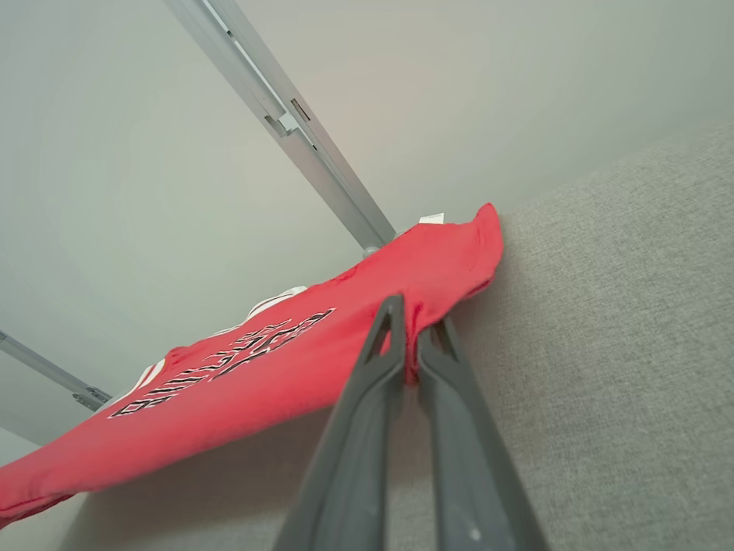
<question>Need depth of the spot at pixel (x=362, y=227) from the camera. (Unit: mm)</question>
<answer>Looks like 678mm.</answer>
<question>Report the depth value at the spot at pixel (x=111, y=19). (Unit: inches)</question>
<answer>20.8in.</answer>
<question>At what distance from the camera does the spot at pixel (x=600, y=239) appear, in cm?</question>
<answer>Maybe 21.8cm.</answer>
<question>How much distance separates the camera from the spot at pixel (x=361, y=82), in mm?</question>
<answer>Depth: 524mm.</answer>
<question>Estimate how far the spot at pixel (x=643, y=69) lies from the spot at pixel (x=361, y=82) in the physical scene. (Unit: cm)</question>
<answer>35.8cm or so.</answer>
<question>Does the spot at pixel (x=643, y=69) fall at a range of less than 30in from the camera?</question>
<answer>Yes.</answer>
